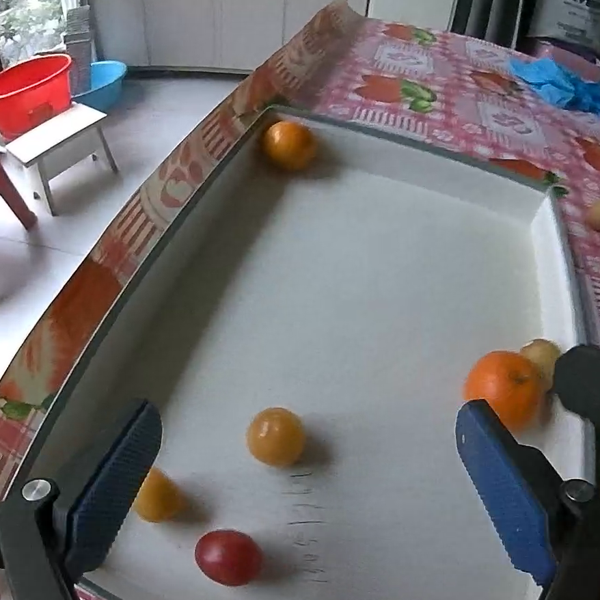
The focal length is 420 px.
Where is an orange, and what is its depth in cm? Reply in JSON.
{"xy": [290, 145], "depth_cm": 26.6}
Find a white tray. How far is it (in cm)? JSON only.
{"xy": [561, 261], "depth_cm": 21.7}
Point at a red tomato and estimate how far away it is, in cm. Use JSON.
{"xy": [229, 556], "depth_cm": 12.1}
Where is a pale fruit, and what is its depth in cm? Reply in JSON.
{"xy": [542, 355], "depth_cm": 18.0}
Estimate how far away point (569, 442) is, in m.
0.154
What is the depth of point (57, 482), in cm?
7.0
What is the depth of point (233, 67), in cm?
149.2
